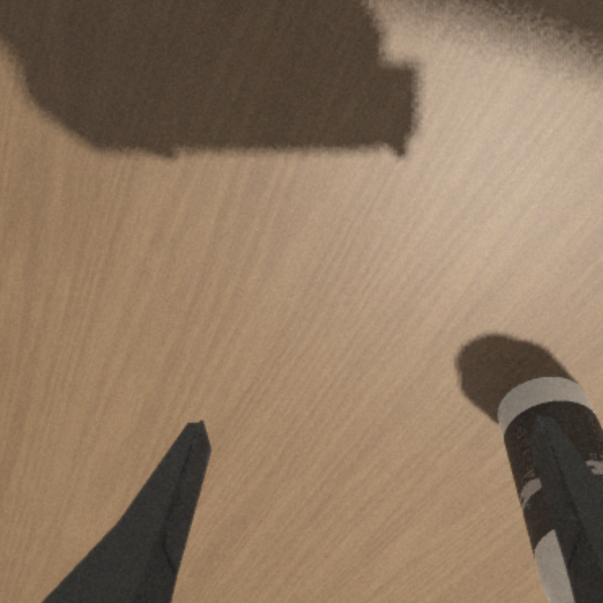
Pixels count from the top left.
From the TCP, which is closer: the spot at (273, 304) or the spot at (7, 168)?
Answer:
spot at (273, 304)
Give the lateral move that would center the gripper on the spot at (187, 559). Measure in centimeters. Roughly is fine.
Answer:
left 11
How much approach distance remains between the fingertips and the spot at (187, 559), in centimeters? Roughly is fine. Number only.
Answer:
9
